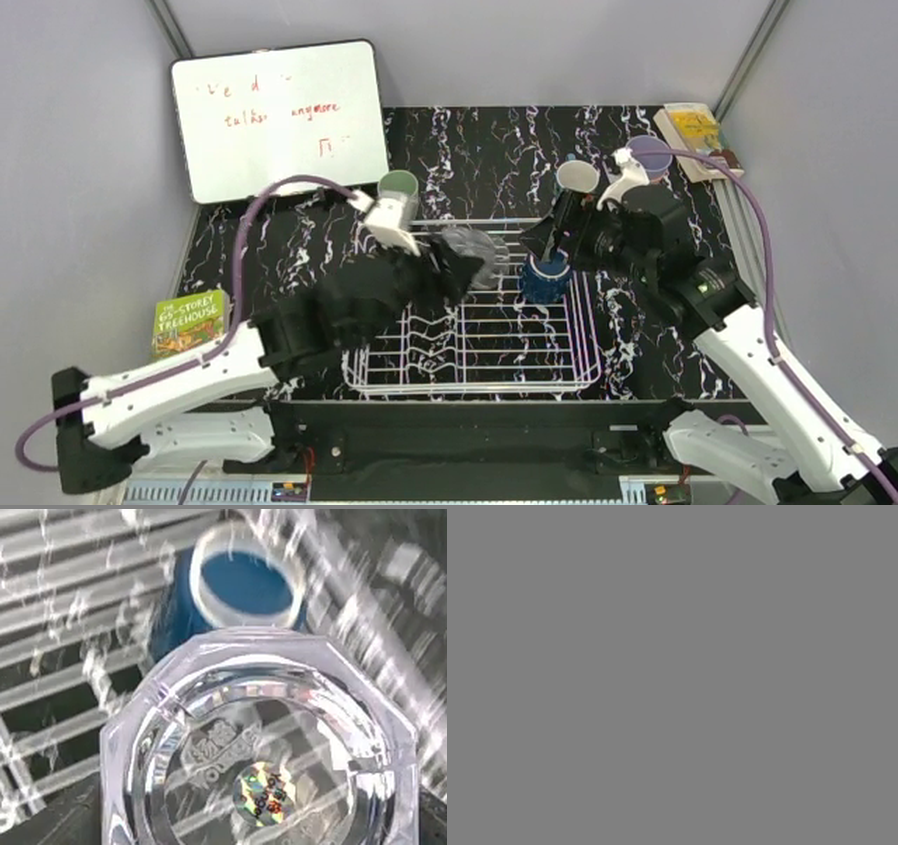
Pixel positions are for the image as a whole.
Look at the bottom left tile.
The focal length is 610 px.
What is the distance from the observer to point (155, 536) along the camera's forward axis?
49.4cm

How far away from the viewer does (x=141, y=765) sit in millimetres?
122

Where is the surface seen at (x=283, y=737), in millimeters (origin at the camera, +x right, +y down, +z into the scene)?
(12, 13, 124)

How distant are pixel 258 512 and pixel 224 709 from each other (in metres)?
0.436

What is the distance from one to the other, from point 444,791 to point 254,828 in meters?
0.393

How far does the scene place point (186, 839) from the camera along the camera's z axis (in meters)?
0.122

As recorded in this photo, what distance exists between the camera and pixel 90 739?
16.33 inches

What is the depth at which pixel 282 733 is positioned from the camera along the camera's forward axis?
12.4 centimetres

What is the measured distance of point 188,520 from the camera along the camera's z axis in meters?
0.508

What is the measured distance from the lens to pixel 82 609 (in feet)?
1.482

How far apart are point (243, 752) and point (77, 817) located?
3.4 centimetres

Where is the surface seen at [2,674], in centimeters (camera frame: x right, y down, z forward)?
(-14.6, -0.1, 41.8)

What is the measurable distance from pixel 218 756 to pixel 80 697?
31.6cm

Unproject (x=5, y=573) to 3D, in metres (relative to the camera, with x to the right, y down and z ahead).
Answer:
(-0.153, -0.072, 0.447)

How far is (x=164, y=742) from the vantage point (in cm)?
12.2

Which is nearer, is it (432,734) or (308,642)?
(308,642)

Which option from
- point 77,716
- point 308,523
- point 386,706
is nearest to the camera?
point 386,706

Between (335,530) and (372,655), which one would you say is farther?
(335,530)

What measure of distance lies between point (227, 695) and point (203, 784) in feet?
0.061

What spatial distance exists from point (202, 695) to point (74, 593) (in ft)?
1.160

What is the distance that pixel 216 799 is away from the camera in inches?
4.87

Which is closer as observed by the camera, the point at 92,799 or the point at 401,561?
the point at 92,799

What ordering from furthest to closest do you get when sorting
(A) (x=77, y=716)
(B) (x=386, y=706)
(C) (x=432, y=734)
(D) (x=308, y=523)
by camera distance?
(D) (x=308, y=523) > (C) (x=432, y=734) > (A) (x=77, y=716) > (B) (x=386, y=706)
